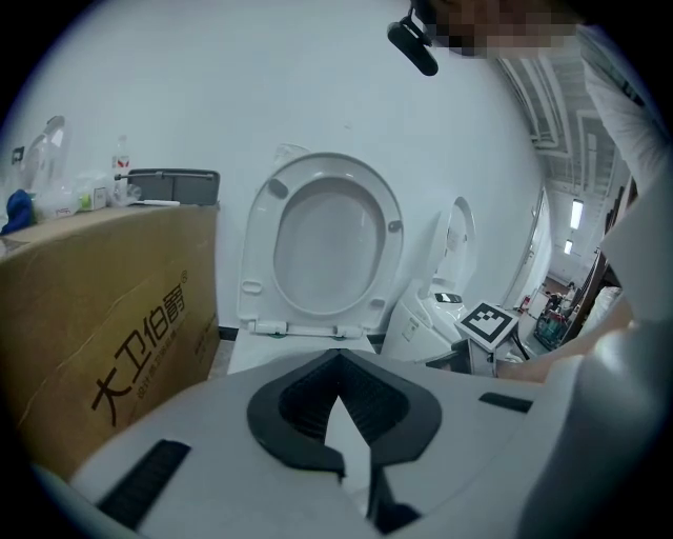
Q1. Compare the point at (x=297, y=314) with the point at (x=389, y=375): which one is closer to the camera?
A1. For the point at (x=297, y=314) versus the point at (x=389, y=375), closer to the camera is the point at (x=389, y=375).

Q2. camera to the point at (x=468, y=188) distance pls
I need it in m. Roughly is fine.
A2. The camera is separated from the point at (x=468, y=188) by 0.73 meters.

Q3. From the viewpoint of this shot, is the point at (x=414, y=172) under 1 meter away? Write 1 for yes and 0 for no.
A3. 1

Q4. Compute the norm of the vector from the point at (x=382, y=322) to the point at (x=414, y=172). I need it in m. Roughly is fine.
A4. The vector from the point at (x=382, y=322) to the point at (x=414, y=172) has a length of 0.81 meters.

Q5. Roughly how much farther back than the point at (x=353, y=262) is the point at (x=292, y=140) in m? Roughly is fine.
A5. The point at (x=292, y=140) is farther from the camera than the point at (x=353, y=262) by 0.09 meters.

Q6. How far is the point at (x=382, y=322) from where the picture was taken in m? Roughly is fine.
A6. The z-distance from the camera to the point at (x=382, y=322) is 0.89 meters.

Q7. Distance from the point at (x=468, y=188) to the point at (x=292, y=140) in m? Roughly is fine.
A7. The distance from the point at (x=292, y=140) to the point at (x=468, y=188) is 0.99 meters.

